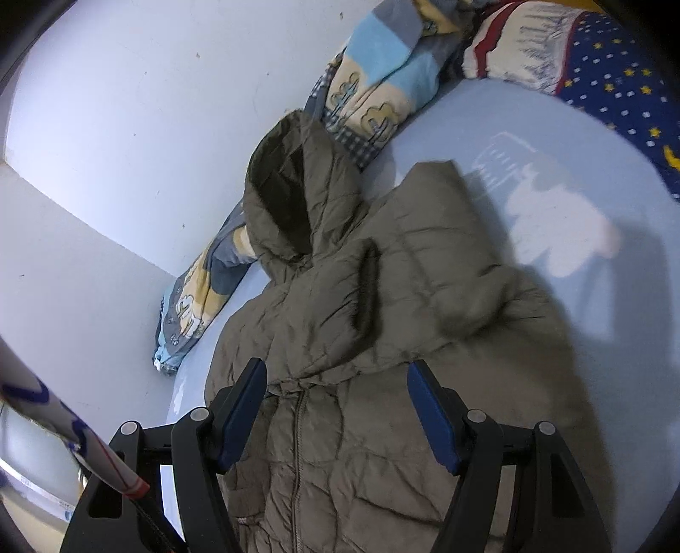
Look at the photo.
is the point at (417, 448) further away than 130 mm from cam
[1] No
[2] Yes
2

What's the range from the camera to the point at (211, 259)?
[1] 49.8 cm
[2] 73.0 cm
2

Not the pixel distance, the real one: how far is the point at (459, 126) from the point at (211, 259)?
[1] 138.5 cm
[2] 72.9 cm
2

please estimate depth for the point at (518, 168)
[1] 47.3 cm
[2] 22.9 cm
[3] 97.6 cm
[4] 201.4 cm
2

